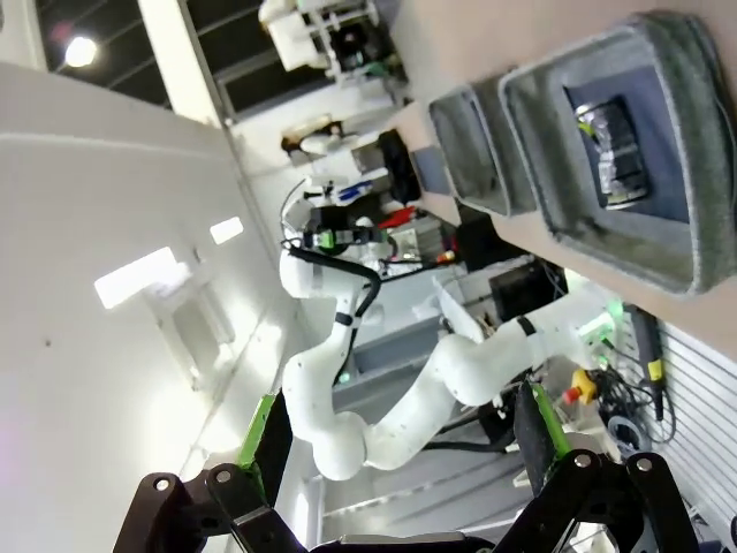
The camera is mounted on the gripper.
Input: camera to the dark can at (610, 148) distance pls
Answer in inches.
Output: About 14.0 inches from the camera.
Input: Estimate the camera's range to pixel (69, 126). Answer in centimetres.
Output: Maybe 209.8 centimetres.
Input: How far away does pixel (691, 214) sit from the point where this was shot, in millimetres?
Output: Roughly 239 millimetres.
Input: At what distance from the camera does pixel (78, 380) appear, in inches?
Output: The depth is 63.6 inches.
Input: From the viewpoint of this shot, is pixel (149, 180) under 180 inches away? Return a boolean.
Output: True
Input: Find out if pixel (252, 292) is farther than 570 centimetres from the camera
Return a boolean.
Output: False
